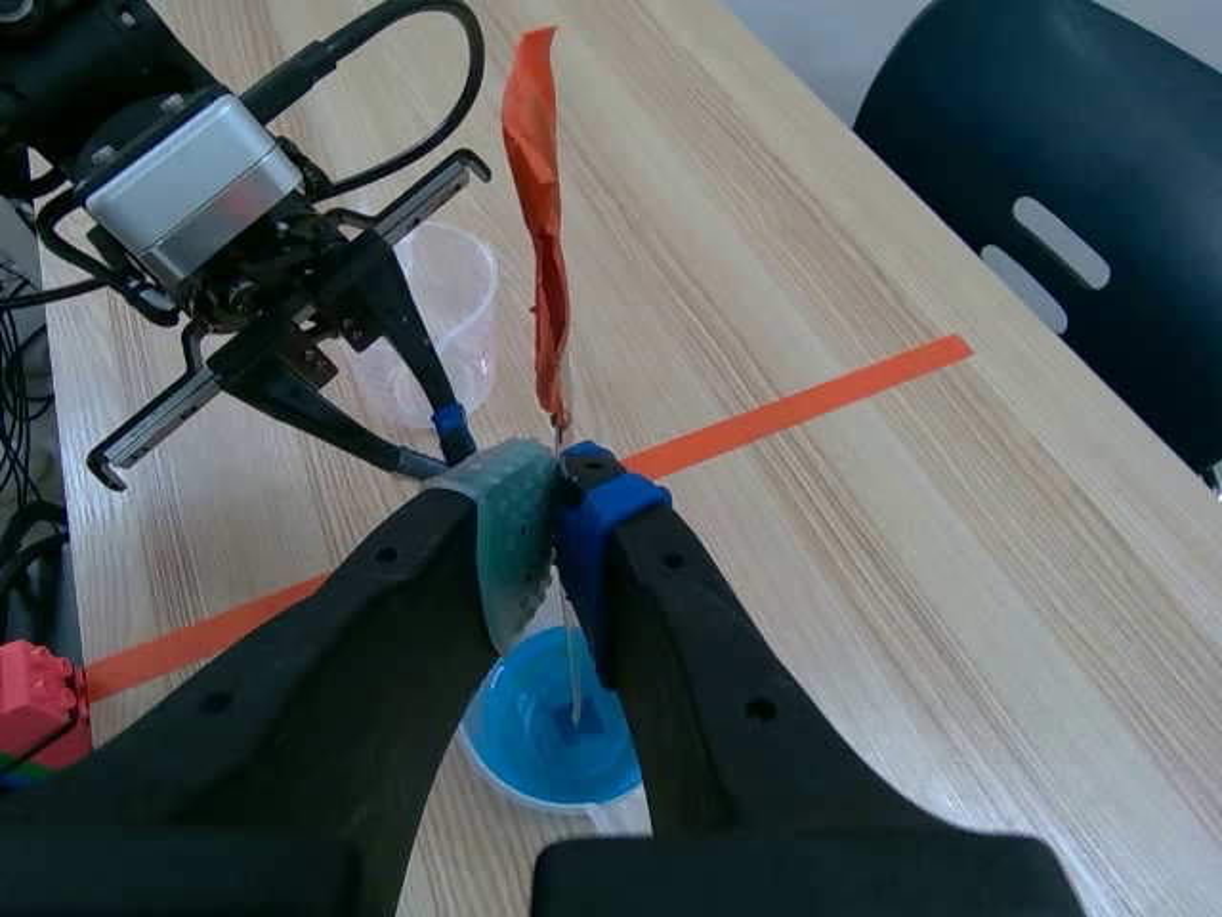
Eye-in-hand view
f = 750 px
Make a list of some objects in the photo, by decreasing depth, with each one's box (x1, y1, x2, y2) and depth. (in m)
- black chair: [853, 0, 1222, 474], 0.633 m
- clear plastic cup: [353, 222, 498, 430], 0.421 m
- orange tape strip: [86, 336, 972, 703], 0.365 m
- red toy block: [0, 640, 92, 770], 0.333 m
- clear plastic cup: [456, 585, 651, 835], 0.332 m

